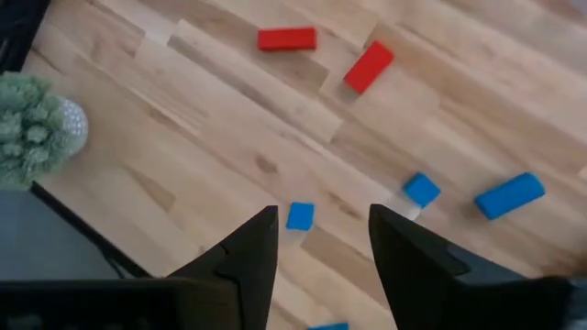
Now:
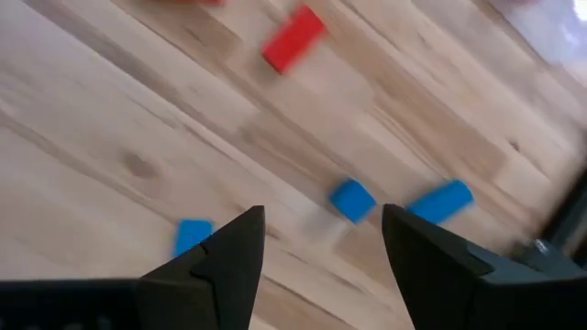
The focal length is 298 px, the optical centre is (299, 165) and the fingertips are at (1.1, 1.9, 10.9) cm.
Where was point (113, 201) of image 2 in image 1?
[249, 188]
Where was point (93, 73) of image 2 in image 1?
[237, 105]
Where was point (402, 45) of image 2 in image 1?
[465, 57]
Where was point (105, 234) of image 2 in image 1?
[245, 210]
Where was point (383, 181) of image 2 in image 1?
[452, 174]
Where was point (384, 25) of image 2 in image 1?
[447, 42]
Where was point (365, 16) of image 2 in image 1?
[429, 37]
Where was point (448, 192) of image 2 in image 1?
[517, 184]
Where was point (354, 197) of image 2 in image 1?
[421, 187]
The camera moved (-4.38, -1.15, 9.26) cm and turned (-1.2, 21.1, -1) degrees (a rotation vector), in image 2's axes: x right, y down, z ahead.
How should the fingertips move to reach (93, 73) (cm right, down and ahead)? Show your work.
Match in image 1: (237, 105)
Lens distortion: small, but the point shifts too little to triangulate reliably
Depth ≈ 26.3 cm
Right of the camera ≈ -18.4 cm
Down from the camera ≈ -8.2 cm
Offset = (right, down, depth) − fingertips = (-18.4, -8.2, 26.3) − (1.1, 1.9, 10.9) = (-19.5, -10.1, 15.4) cm
Between the fingers? no
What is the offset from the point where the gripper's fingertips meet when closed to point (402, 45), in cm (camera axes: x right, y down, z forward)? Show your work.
Match in image 1: (465, 57)
Lens distortion: small
Corrected for the turn = (465, 57) rotated by (1.2, -21.1, 1) degrees = (343, 65)
Shift in x = 343 − 402 = -59 px
Pixels from centre = 343 − 299 = 44 px
Depth = (focal length × move right − pixels from centre × move ahead) ÷ shift = (298 × (-4.38) − 44 × 9.26) ÷ (-59) = (-1305.24 − 407.44) ÷ (-59) = -1712.68 ÷ (-59) = 29.0 cm
Right of the camera = (x − centre x) × depth ÷ focal length = (402 − 299) × 29.0 ÷ 298 = 10.0 cm
Down from the camera = (y − centre y) × depth ÷ focal length = (45 − 165) × 29.0 ÷ 298 = -11.7 cm
Offset = (right, down, depth) − fingertips = (10.0, -11.7, 29.0) − (1.1, 1.9, 10.9) = (8.9, -13.6, 18.1) cm
Between the fingers? no
